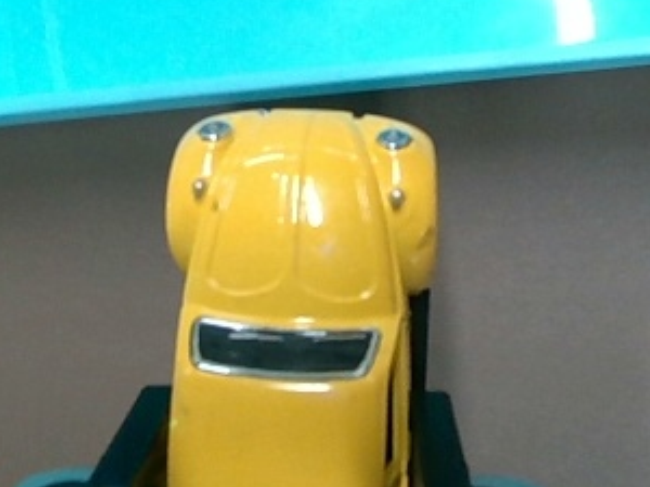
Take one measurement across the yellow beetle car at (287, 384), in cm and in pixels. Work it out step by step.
Physical span ~ 3.9 cm
Edge pixels: (174, 384), (410, 386)
Span in the image = sqrt((410 - 174)**2 + (386 - 384)**2) = 236 px
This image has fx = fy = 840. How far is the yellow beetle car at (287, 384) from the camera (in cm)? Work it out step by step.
Distance from the camera = focal length * physical span / span in the image = 840 * 3.9 / 236 = 13.9 cm
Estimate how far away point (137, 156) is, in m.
0.291
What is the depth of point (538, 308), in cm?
26.3
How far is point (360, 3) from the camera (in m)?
0.275
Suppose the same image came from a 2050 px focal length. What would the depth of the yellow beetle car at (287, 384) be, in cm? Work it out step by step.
Distance from the camera = focal length * physical span / span in the image = 2050 * 3.9 / 236 = 33.9 cm
